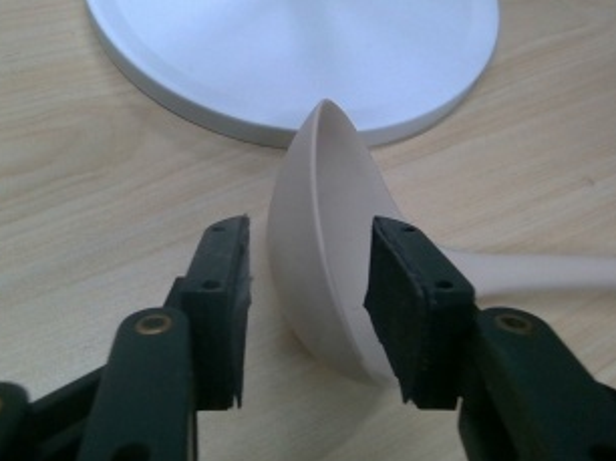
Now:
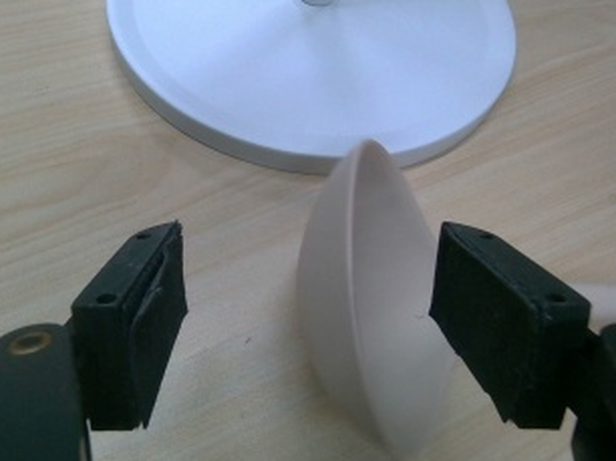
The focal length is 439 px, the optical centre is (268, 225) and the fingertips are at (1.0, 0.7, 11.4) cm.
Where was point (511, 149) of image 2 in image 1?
[489, 129]
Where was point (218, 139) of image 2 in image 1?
[194, 112]
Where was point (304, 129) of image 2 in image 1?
[282, 104]
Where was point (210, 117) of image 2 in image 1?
[188, 90]
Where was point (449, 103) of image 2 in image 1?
[428, 82]
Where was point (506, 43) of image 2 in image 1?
[489, 20]
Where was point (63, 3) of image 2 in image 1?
out of view
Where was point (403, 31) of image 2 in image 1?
[386, 8]
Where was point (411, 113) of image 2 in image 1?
[390, 90]
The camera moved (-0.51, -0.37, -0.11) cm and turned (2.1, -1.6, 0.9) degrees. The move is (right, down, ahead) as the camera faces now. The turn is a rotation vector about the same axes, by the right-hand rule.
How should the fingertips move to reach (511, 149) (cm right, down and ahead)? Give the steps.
Same point in image 1: (489, 129)
Lens distortion: small
With the camera's turn undone = (489, 129) rotated by (-2.1, 1.6, -0.9) degrees = (501, 141)
Disparity in x = 501 − 511 = -10 px
Pixels from centre = 501 − 268 = 233 px
Depth = (focal length × move right − pixels from centre × move ahead) ÷ disparity = (439 × (-0.51) − 233 × (-0.11)) ÷ (-10) = (-223.89 − (-25.63)) ÷ (-10) = -198.26 ÷ (-10) = 19.8 cm
Right of the camera ≈ 11.1 cm
Down from the camera ≈ -3.5 cm
Offset = (right, down, depth) − fingertips = (11.1, -3.5, 19.8) − (1.0, 0.7, 11.4) = (10.1, -4.2, 8.4) cm
If I closed now, would that point be between the fingertips? no
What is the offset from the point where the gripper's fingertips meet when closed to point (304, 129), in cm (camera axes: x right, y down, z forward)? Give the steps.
Same point in image 1: (282, 104)
Lens distortion: small
With the camera's turn undone = (282, 104) rotated by (-2.1, 1.6, -0.9) degrees = (292, 121)
Disparity in x = 292 − 304 = -12 px
Pixels from centre = 292 − 268 = 24 px
Depth = (focal length × move right − pixels from centre × move ahead) ÷ disparity = (439 × (-0.51) − 24 × (-0.11)) ÷ (-12) = (-223.89 − (-2.64)) ÷ (-12) = -221.25 ÷ (-12) = 18.4 cm
Right of the camera = (x − centre x) × depth ÷ focal length = (304 − 268) × 18.4 ÷ 439 = 1.5 cm
Down from the camera = (y − centre y) × depth ÷ focal length = (129 − 225) × 18.4 ÷ 439 = -4.0 cm
Offset = (right, down, depth) − fingertips = (1.5, -4.0, 18.4) − (1.0, 0.7, 11.4) = (0.5, -4.7, 7.0) cm
If I closed now, would that point be between the fingertips? no
